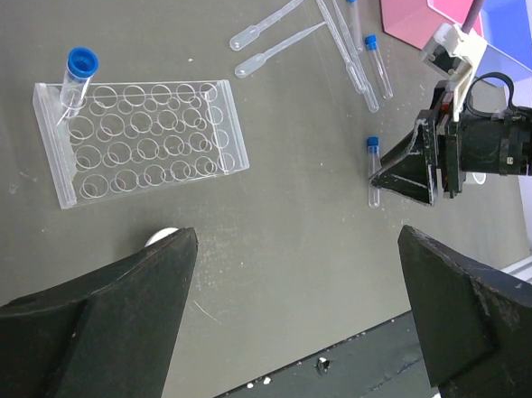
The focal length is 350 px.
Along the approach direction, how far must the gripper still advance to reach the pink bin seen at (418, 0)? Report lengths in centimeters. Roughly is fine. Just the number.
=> 39
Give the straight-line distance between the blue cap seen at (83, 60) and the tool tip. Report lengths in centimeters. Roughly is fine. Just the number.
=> 14
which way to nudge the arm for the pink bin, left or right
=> right
